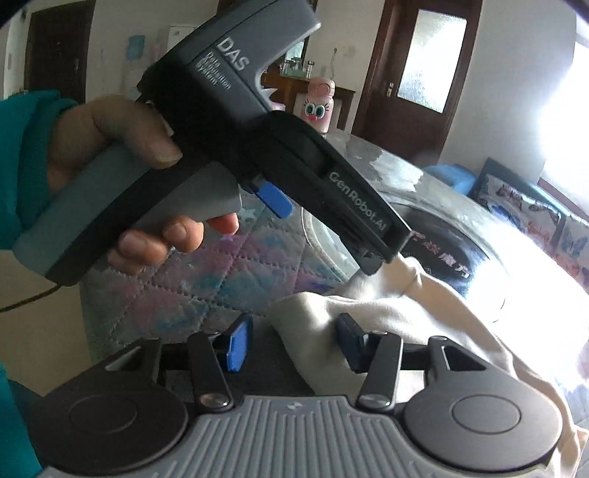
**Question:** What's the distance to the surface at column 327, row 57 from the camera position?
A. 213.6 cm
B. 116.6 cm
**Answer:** A. 213.6 cm

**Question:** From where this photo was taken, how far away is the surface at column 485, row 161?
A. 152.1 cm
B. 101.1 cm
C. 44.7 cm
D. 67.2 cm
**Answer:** A. 152.1 cm

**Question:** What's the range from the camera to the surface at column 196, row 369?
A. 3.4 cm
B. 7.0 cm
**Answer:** B. 7.0 cm

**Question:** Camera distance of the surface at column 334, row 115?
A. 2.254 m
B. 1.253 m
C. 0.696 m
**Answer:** A. 2.254 m

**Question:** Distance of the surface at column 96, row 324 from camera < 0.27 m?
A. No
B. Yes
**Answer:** B. Yes

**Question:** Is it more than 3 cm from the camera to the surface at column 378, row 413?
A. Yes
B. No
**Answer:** A. Yes

